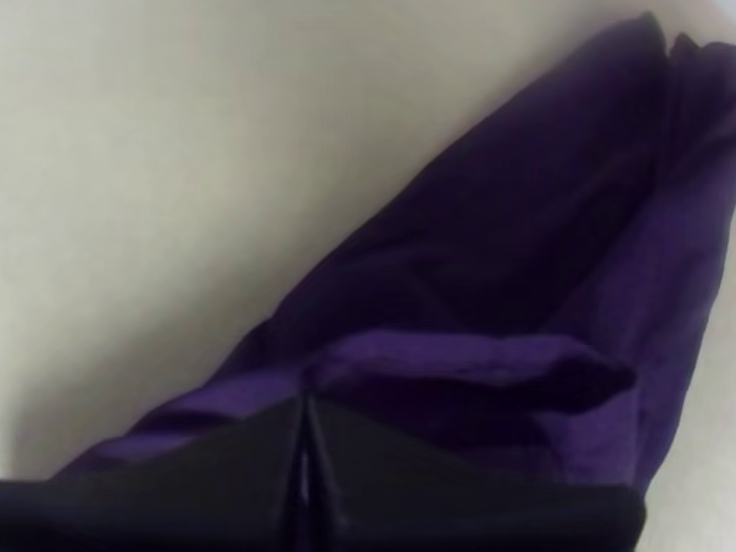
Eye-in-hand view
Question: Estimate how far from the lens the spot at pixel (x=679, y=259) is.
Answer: 22.0 cm.

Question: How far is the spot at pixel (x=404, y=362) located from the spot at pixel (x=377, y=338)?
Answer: Best guess: 1.2 cm.

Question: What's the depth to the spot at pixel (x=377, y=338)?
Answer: I'd estimate 16.2 cm.

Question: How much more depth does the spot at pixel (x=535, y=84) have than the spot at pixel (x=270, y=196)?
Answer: Roughly 6.2 cm farther from the camera.

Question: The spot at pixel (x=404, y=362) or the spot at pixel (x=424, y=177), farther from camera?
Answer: The spot at pixel (x=424, y=177), it's more distant.

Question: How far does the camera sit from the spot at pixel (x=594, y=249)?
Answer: Maybe 21.8 cm.

